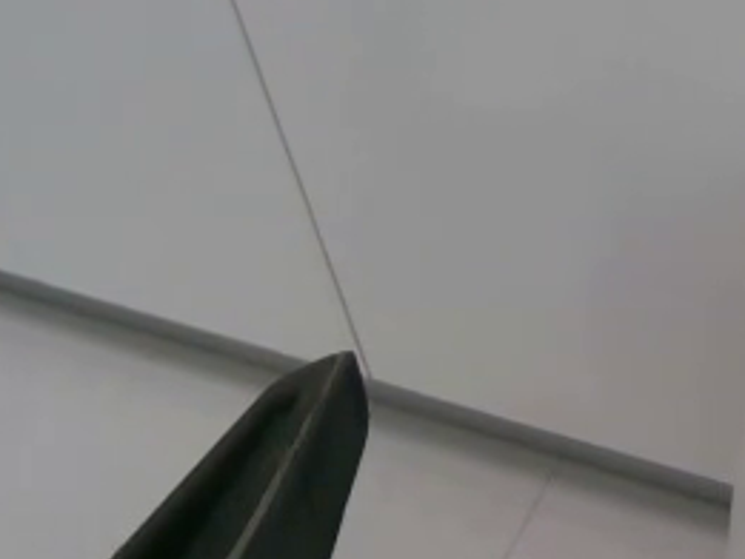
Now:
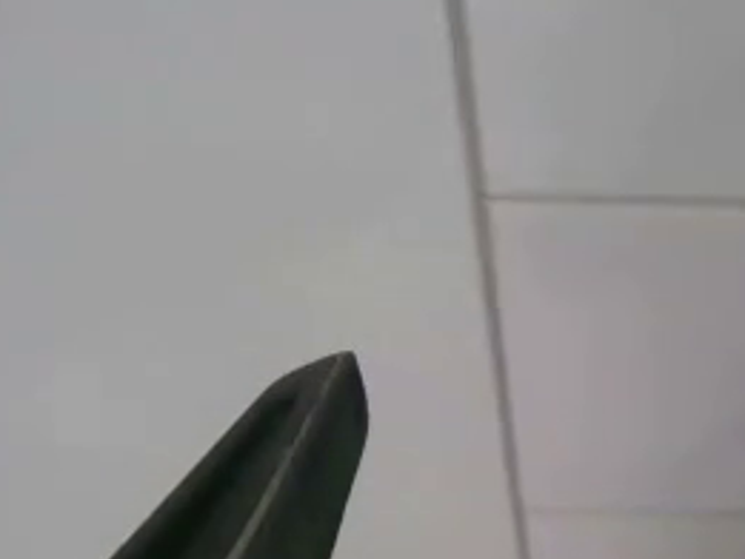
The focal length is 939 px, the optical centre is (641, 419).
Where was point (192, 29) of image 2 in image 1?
out of view
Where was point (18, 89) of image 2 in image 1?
out of view
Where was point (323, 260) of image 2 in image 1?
out of view
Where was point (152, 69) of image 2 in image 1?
out of view
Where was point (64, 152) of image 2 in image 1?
out of view
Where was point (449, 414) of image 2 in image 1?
out of view
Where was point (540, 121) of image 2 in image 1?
out of view
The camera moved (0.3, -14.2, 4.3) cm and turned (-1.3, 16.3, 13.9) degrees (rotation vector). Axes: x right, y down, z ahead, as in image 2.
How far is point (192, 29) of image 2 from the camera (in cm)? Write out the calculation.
Match in image 1: out of view, so can't triangulate
Estimated depth ~ 31.0 cm
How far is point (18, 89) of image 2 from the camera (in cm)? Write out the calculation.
Match in image 1: out of view, so can't triangulate
Estimated depth ~ 32.4 cm
